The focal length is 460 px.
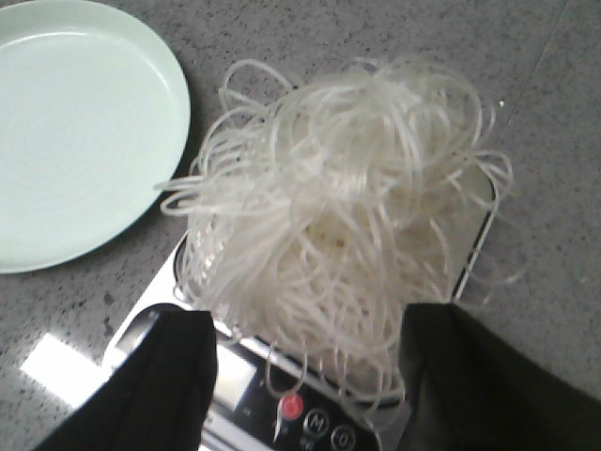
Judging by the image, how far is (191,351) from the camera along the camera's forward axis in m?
0.090

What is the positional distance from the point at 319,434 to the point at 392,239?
109 mm

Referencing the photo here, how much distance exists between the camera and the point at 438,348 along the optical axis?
107 millimetres

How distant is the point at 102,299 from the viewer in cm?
26.3

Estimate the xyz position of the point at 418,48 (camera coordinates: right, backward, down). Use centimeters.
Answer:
(8.7, -33.6, -12.0)

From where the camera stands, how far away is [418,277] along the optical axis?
0.713 ft

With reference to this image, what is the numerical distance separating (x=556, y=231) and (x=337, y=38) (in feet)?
0.646

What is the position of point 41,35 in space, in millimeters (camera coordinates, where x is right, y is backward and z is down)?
(-172, -314, -121)

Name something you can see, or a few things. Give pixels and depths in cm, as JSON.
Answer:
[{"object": "vermicelli", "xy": [344, 221], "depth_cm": 17.9}, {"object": "kitchen scale", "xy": [235, 372], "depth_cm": 23.3}]

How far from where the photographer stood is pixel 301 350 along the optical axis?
22.0 centimetres

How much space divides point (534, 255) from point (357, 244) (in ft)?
0.524

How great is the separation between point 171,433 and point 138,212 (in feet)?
0.685

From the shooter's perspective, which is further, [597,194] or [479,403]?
[597,194]

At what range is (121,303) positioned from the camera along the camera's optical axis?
0.863ft

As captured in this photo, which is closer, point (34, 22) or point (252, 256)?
point (252, 256)

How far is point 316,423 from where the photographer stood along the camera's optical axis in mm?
227

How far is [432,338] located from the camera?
110 mm

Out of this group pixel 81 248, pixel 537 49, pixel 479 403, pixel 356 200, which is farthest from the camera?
pixel 537 49
